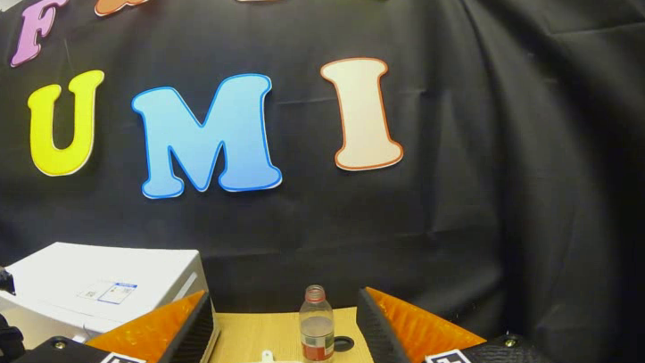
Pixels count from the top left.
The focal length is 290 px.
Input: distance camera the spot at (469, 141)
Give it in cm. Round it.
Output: 63 centimeters.
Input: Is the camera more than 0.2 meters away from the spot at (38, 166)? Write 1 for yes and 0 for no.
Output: 1
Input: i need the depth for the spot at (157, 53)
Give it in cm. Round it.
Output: 55 centimeters.
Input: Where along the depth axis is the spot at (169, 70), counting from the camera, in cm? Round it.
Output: 56 centimeters.
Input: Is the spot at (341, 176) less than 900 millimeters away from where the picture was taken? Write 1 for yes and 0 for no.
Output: 1
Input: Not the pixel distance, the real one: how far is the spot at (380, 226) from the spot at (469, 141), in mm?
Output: 325 millimeters.
